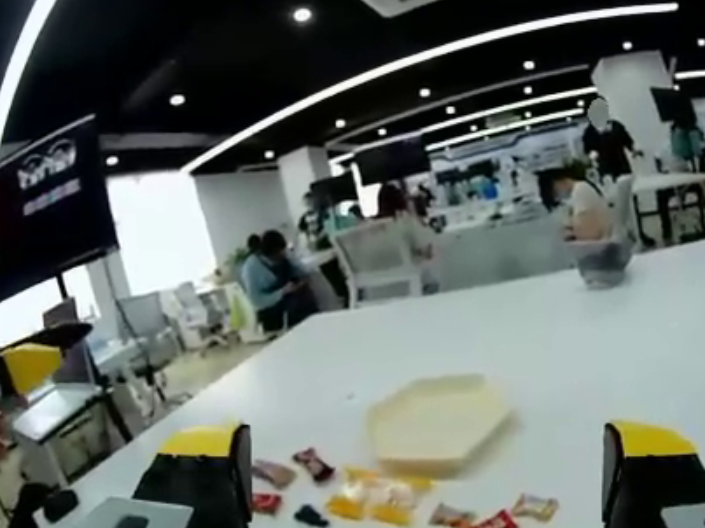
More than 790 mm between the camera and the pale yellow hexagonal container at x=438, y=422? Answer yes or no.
No
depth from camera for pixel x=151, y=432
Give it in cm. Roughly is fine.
71 cm
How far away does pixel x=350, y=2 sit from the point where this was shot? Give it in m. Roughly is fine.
2.55 m
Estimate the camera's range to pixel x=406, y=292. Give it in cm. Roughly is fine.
212 cm
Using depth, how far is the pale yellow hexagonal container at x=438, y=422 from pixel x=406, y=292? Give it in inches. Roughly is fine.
65 in
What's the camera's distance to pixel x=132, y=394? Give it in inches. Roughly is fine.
90 in
